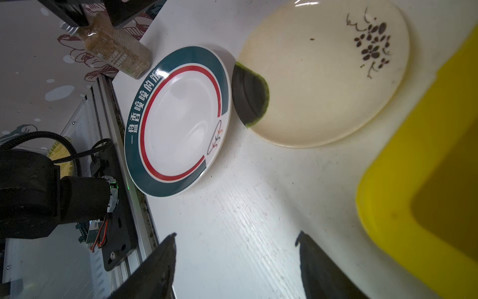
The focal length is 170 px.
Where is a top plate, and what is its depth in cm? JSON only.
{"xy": [180, 112], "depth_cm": 24.9}
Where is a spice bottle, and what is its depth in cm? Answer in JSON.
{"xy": [110, 44], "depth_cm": 26.5}
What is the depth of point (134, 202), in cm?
26.6
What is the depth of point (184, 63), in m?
0.251
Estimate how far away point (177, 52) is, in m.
0.250
